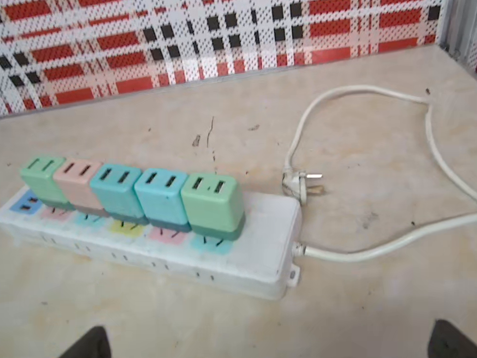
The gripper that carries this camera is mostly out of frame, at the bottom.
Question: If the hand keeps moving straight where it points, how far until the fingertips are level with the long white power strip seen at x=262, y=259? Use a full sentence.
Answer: The along-axis distance from the fingertips to the long white power strip seen at x=262, y=259 works out to 0.127m.

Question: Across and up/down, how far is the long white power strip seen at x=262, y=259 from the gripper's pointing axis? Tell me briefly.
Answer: It's 0.001m left and 0.082m down in the gripper's frame.

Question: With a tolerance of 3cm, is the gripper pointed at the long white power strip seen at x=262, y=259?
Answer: No.

